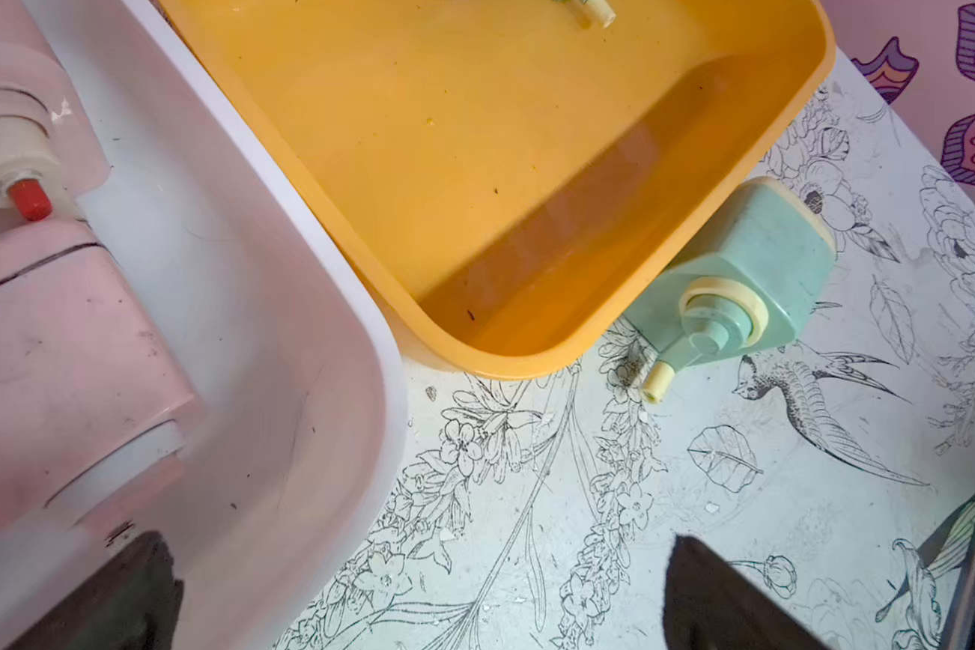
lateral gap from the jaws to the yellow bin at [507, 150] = Right: 5 cm
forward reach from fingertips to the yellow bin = 23 cm
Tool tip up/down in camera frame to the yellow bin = Up
